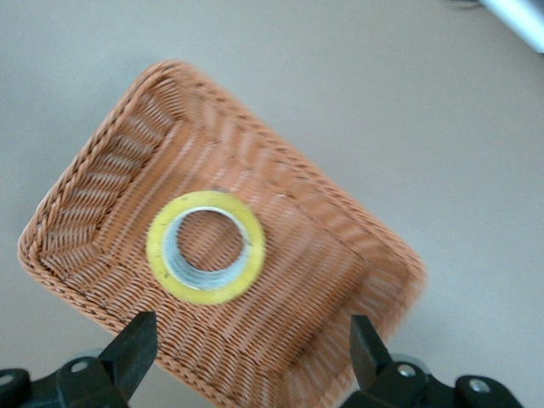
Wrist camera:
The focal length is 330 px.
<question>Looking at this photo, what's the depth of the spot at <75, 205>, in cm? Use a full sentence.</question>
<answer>The spot at <75, 205> sits 31.5 cm from the camera.</answer>
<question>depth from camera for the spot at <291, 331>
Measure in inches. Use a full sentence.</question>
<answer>The spot at <291, 331> sits 15.2 in from the camera.</answer>
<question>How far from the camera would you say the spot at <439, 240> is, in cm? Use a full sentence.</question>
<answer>The spot at <439, 240> sits 40.0 cm from the camera.</answer>
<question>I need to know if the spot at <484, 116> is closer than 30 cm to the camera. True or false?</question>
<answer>False</answer>
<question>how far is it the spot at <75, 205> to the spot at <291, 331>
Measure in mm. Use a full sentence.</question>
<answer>The spot at <75, 205> and the spot at <291, 331> sit about 269 mm from each other.</answer>
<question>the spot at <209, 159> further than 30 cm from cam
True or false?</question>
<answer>True</answer>
